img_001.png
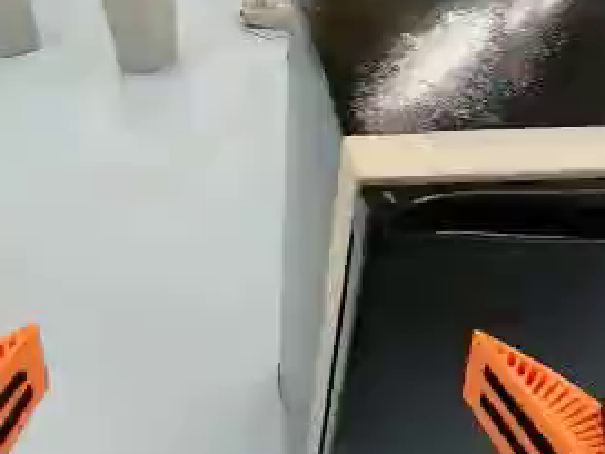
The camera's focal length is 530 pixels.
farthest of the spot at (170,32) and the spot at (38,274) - The spot at (170,32)
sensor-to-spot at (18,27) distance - 2.2 meters
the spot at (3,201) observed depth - 1.5 meters
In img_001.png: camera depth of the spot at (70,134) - 1.8 meters
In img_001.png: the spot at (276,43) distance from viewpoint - 2.4 meters
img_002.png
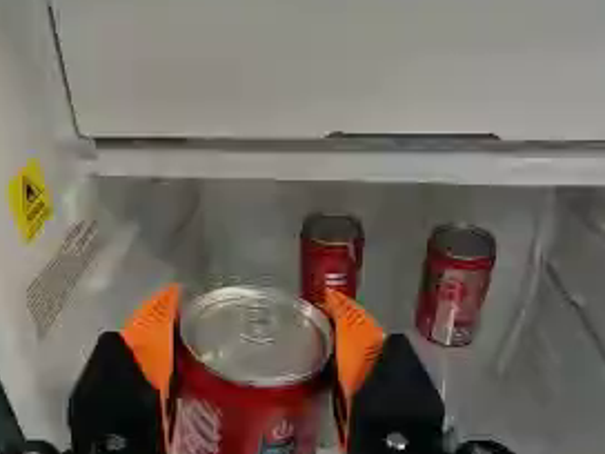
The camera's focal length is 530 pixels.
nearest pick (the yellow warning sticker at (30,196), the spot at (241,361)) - The spot at (241,361)
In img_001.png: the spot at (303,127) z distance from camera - 0.6 meters
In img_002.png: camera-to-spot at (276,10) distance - 0.2 meters
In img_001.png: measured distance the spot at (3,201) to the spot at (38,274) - 0.4 meters
